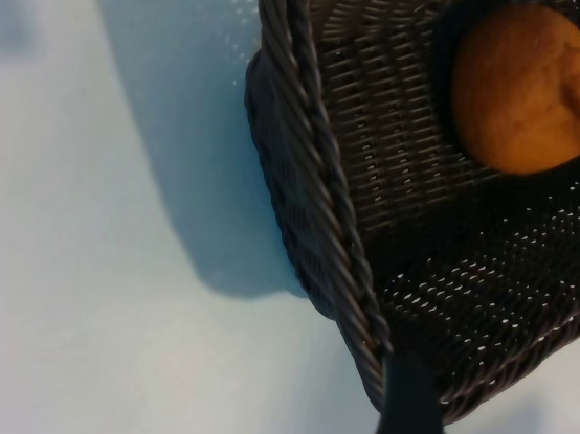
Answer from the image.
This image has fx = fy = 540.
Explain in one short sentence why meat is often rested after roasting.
Resting lets the juices settle so that less is lost when the meat is cut.
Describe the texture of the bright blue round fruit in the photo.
The round fruit-like item is orange rather than bright blue, and its surface looks mostly smooth.
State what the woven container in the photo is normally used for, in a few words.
Holding or carrying items
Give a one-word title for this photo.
Basket
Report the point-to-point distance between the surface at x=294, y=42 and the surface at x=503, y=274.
~204 mm
